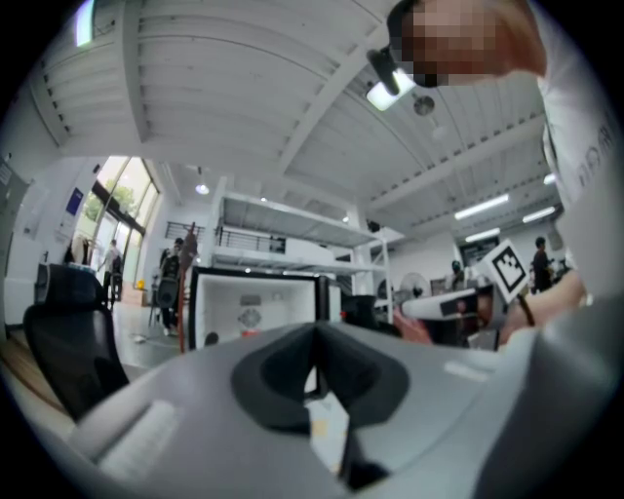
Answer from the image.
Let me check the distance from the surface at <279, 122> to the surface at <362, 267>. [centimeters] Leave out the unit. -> 188
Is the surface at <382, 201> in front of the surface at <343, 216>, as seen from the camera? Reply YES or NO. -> YES.
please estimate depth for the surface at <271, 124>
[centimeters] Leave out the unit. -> 129
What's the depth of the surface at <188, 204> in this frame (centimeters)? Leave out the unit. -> 467
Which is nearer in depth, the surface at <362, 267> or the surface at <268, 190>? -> surface at <362, 267>
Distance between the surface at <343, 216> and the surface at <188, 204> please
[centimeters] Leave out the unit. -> 591
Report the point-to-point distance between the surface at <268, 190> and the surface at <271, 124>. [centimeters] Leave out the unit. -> 219
